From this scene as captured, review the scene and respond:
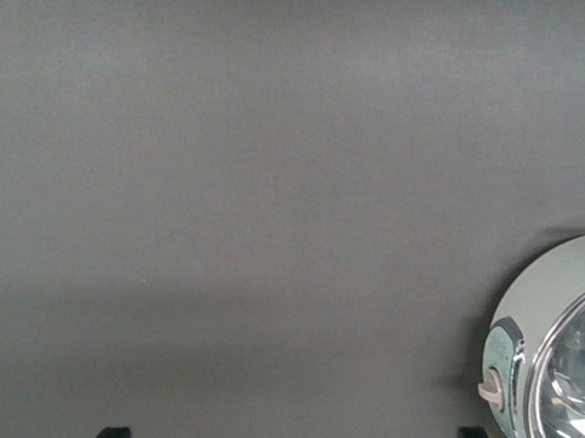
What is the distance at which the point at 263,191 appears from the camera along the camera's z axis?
56.2cm

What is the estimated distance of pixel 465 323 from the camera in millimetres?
568

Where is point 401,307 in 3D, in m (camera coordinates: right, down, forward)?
(0.115, 0.093, 0.570)

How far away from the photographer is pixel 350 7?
0.532 m

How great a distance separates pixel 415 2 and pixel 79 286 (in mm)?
444

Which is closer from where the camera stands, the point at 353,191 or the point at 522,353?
the point at 522,353

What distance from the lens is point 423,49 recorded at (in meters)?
0.533

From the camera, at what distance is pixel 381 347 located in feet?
1.895

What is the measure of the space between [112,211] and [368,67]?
0.971 ft

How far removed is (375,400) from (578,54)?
0.404 meters

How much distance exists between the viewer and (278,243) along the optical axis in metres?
0.569

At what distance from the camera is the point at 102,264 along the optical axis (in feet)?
1.921

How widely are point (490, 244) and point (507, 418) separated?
171 millimetres

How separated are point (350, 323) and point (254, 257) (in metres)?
0.122

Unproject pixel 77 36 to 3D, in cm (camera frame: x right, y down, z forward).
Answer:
(-20.7, -17.6, 55.5)

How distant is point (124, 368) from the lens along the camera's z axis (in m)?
0.601

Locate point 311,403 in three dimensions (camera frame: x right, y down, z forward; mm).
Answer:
(21, 201, 592)

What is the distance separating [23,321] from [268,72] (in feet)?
1.221

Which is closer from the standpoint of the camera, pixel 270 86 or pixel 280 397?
pixel 270 86

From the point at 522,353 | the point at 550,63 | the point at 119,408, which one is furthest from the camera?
the point at 119,408

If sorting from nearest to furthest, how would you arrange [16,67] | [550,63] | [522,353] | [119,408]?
1. [522,353]
2. [550,63]
3. [16,67]
4. [119,408]

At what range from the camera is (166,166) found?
1.857 feet
